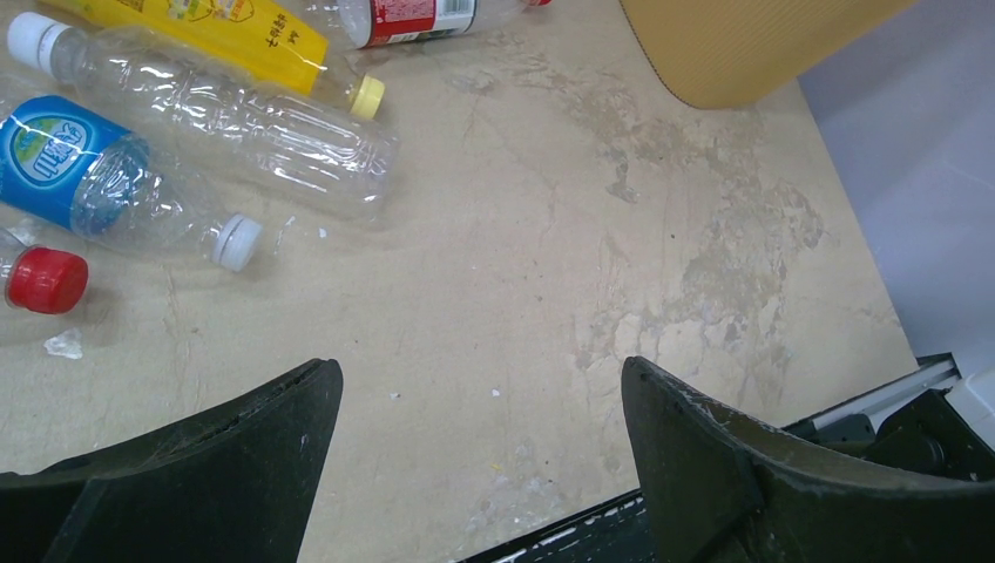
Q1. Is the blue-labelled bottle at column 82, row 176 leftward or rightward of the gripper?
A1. left

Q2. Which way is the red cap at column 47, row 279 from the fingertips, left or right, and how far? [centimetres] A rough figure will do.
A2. left 21

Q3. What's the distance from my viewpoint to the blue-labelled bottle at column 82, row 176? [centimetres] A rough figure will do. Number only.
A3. 25

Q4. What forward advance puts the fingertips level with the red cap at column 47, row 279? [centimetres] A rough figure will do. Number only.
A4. 8

